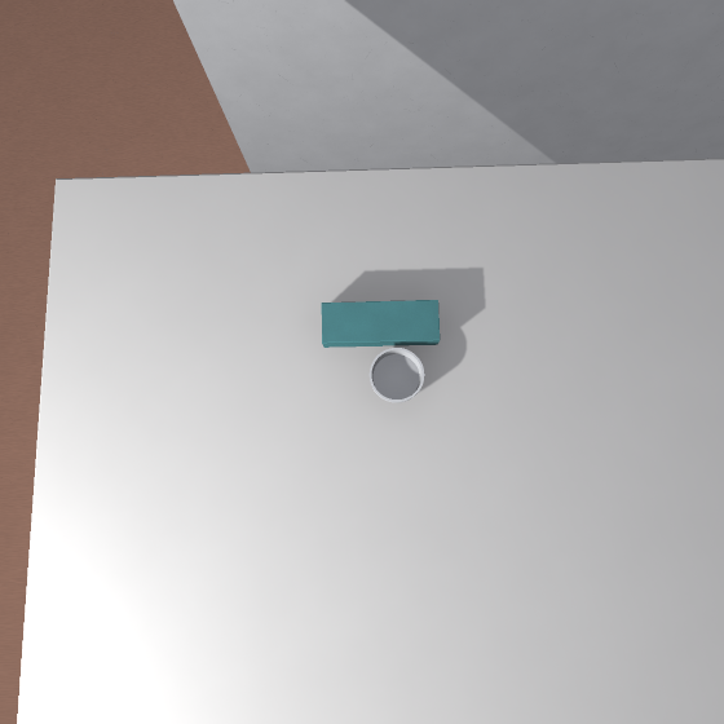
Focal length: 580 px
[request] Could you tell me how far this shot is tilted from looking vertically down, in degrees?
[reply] 9 degrees
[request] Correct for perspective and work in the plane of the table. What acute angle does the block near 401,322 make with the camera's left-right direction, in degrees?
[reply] 1 degree
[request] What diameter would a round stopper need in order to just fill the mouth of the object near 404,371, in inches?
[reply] 1.3 in
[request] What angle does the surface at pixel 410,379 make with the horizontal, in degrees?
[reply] 1 degree
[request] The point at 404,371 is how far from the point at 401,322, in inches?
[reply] 1.3 in
